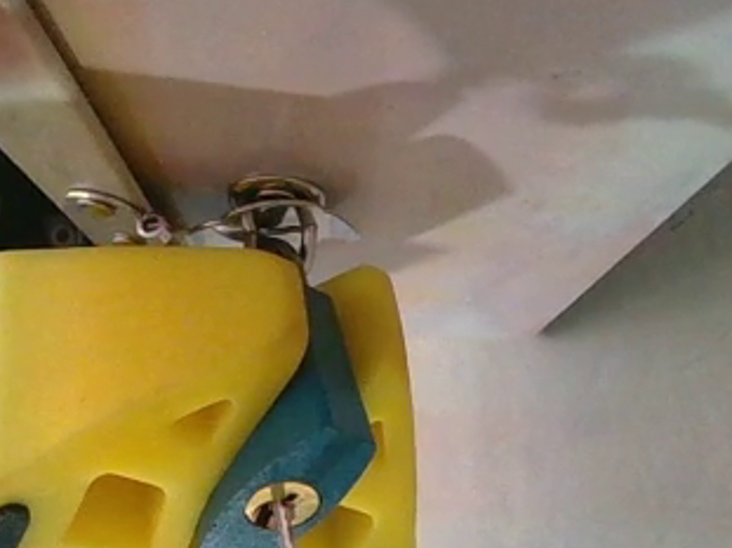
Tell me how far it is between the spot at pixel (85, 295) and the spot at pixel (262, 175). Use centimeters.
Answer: The distance is about 2.7 centimeters.
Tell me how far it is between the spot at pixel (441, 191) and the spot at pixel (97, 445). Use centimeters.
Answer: The distance is about 6.1 centimeters.
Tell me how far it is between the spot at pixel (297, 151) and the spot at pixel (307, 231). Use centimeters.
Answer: The distance is about 1.3 centimeters.
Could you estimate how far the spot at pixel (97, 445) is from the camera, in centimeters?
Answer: Close to 8.9 centimeters.
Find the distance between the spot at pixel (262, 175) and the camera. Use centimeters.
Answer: 11.4 centimeters, roughly.
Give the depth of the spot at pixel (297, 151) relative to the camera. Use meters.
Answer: It's 0.109 meters away.
